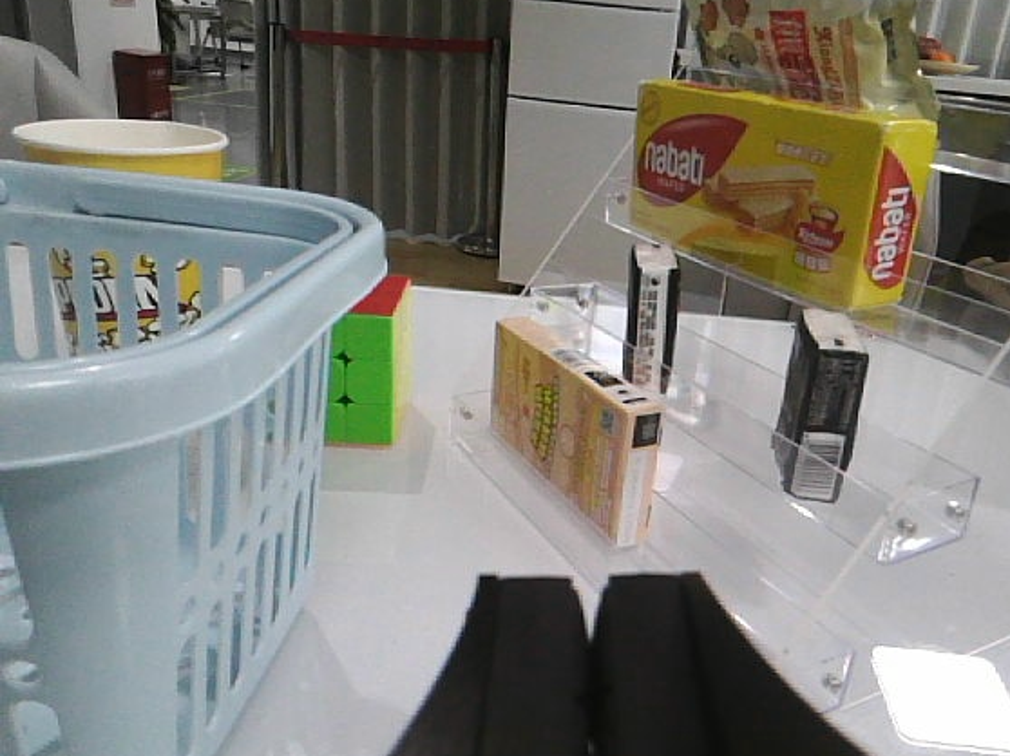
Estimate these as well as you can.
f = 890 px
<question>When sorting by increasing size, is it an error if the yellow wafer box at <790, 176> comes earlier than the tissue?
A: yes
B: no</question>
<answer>A</answer>
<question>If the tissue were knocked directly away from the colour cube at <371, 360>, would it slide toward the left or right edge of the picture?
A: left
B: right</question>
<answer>B</answer>
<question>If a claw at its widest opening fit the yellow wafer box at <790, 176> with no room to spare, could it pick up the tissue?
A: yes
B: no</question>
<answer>A</answer>
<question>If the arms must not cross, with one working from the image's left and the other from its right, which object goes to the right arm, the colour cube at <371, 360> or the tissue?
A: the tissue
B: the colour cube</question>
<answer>A</answer>
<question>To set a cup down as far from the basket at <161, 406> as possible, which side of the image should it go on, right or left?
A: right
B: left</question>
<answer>A</answer>
